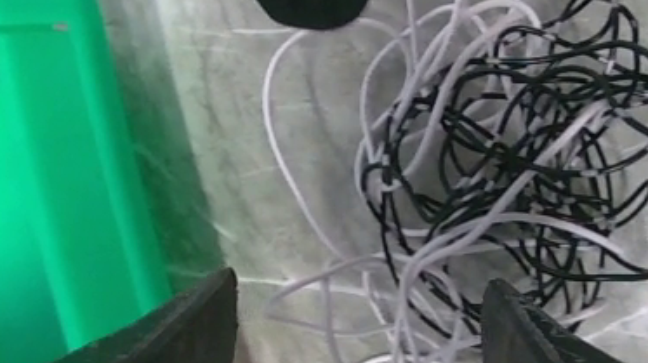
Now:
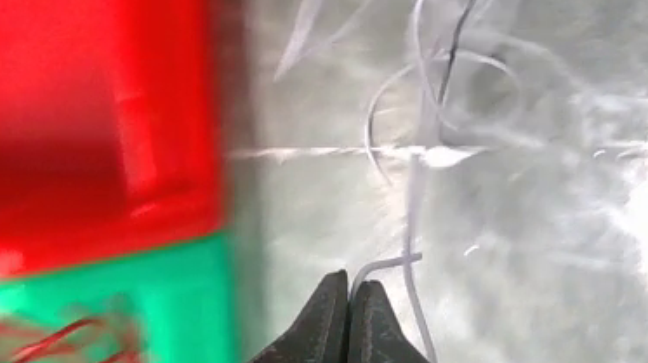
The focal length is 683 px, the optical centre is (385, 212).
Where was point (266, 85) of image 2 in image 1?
out of view
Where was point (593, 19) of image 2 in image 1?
out of view
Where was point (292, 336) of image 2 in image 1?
on the gripper
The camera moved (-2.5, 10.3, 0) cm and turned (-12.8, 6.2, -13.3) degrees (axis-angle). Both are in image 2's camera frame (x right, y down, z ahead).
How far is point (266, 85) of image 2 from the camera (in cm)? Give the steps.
Match in image 1: out of view, so can't triangulate
Depth ≈ 23.4 cm
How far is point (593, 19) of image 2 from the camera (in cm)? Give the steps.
Match in image 1: out of view, so can't triangulate
Depth ≈ 21.0 cm
